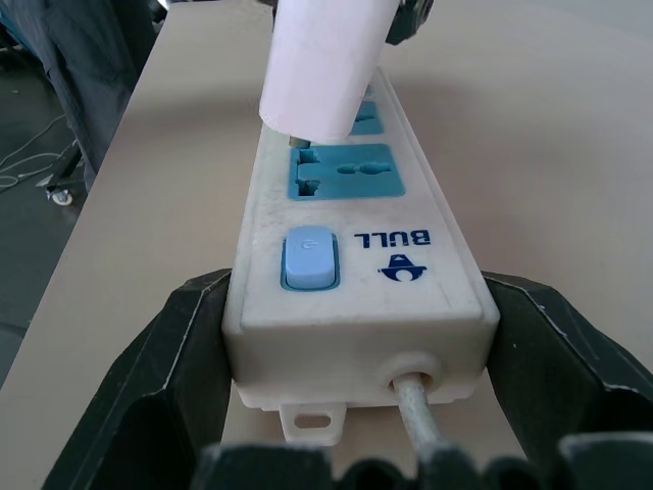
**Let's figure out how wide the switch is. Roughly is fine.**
Around 1cm, I'd say.

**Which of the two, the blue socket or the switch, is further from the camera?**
The blue socket is further away.

